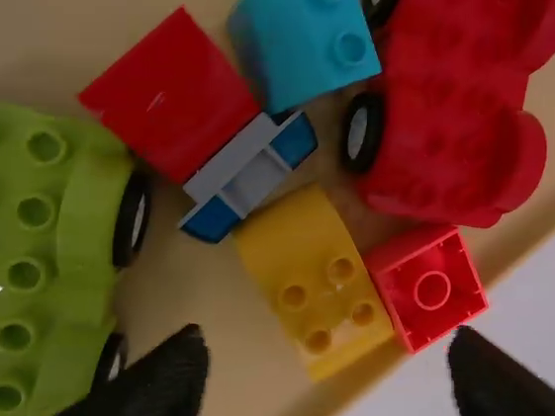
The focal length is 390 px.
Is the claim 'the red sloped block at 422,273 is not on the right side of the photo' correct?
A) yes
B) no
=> B) no
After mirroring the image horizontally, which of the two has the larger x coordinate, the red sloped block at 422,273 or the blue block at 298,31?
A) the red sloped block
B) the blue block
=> B) the blue block
